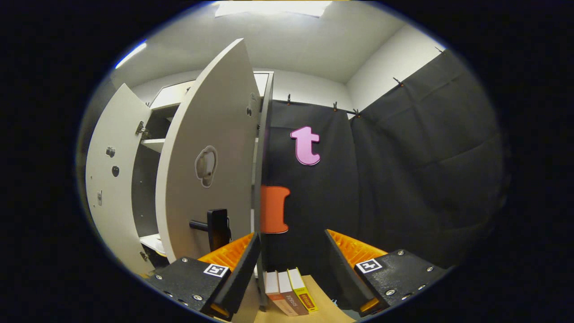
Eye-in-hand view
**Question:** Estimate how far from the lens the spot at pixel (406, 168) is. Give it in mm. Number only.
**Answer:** 537

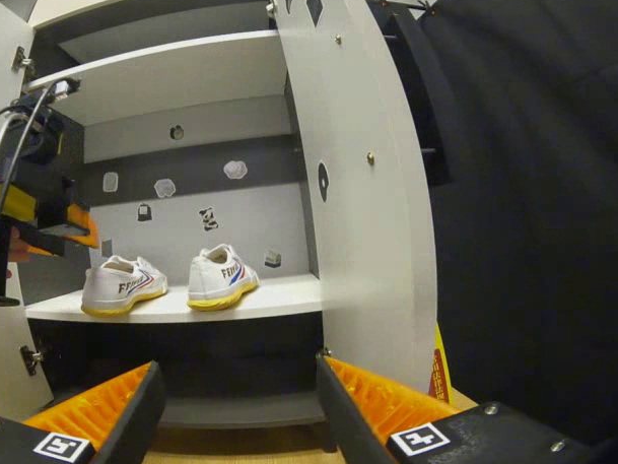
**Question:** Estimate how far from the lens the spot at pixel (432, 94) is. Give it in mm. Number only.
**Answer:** 934

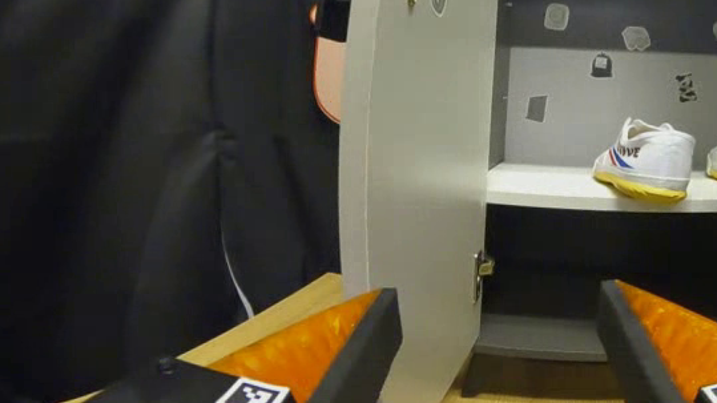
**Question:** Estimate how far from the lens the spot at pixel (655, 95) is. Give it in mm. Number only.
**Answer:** 533

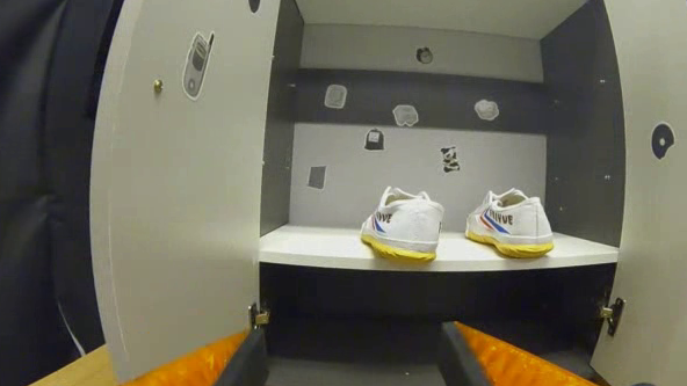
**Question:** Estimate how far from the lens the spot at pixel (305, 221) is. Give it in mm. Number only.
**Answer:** 718

